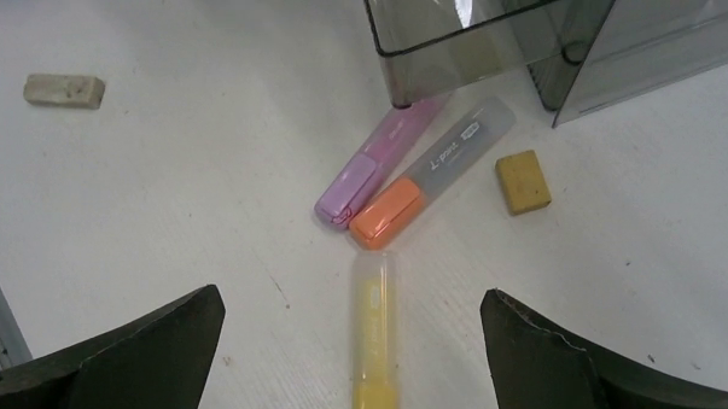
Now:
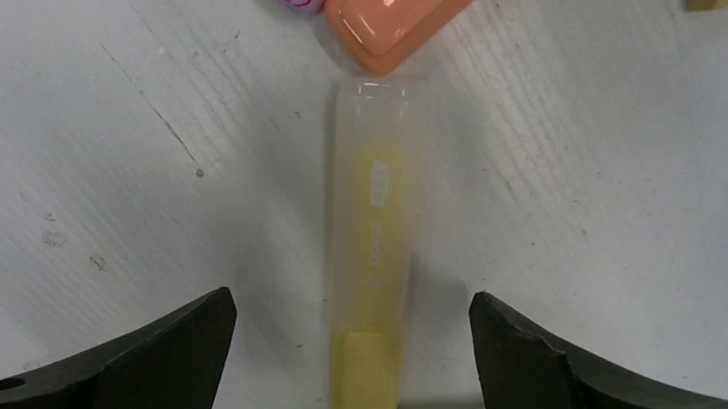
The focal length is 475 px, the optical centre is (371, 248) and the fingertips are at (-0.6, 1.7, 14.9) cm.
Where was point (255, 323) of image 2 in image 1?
[306, 398]
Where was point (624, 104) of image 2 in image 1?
[496, 257]
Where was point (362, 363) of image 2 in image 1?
[371, 404]
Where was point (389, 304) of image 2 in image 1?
[385, 367]
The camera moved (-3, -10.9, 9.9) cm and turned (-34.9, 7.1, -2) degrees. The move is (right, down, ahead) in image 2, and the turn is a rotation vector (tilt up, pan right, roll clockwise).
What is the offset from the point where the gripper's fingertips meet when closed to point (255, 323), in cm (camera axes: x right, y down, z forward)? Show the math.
Match in image 1: (306, 398)
Lens distortion: small
Without the rotation = (306, 398) rotated by (34.9, -7.1, 2) degrees = (243, 95)
Disparity in y = 95 - 323 = -228 px
Pixels from centre = 95 - 248 = -153 px
Depth = (focal length · move down - pixels from centre · move ahead) / disparity = (475 · (-10.9) - (-153) · 9.9) / (-228) = (-5177.5 - (-1514.7)) / (-228) = -3662.8 / (-228) = 16.1 cm
Right of the camera = (x - centre x) · depth / focal length = (255 - 371) · 16.1 / 475 = -3.9 cm
Down from the camera = (y - centre y) · depth / focal length = (323 - 248) · 16.1 / 475 = 2.5 cm
From the fingertips = (right, down, depth) - fingertips = (-3.9, 2.5, 16.1) - (-0.6, 1.7, 14.9) = (-3.3, 0.8, 1.2) cm
Would the fingertips close on that exact spot? maybe
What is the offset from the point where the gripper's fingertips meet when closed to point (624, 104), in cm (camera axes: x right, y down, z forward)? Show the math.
Match in image 1: (496, 257)
Lens distortion: small
Without the rotation = (496, 257) rotated by (34.9, -7.1, 2) degrees = (456, -61)
Disparity in x = 456 - 624 = -168 px
Pixels from centre = 456 - 371 = 85 px
Depth = (focal length · move right - pixels from centre · move ahead) / disparity = (475 · (-3) - 85 · 9.9) / (-168) = (-1425 - 841.5) / (-168) = -2266.5 / (-168) = 13.5 cm
Right of the camera ≈ 7.3 cm
Down from the camera ≈ -4.2 cm
From the fingertips = (right, down, depth) - fingertips = (7.3, -4.2, 13.5) - (-0.6, 1.7, 14.9) = (7.9, -5.9, -1.4) cm
Would the fingertips close on that exact spot? no
